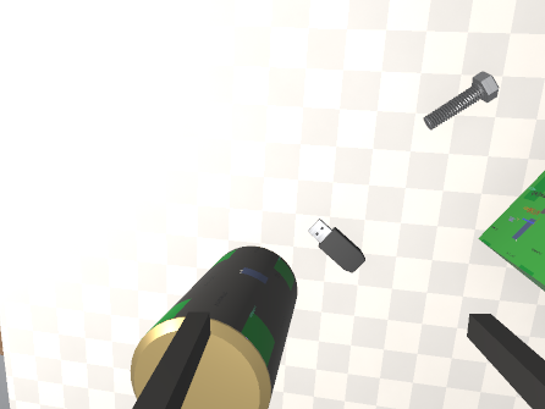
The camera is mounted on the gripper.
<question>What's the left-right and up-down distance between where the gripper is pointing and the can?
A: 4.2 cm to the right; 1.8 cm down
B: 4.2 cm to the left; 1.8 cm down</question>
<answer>B</answer>
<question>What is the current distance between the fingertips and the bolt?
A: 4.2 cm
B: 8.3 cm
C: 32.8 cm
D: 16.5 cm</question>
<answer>D</answer>
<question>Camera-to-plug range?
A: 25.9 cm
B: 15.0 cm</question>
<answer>A</answer>
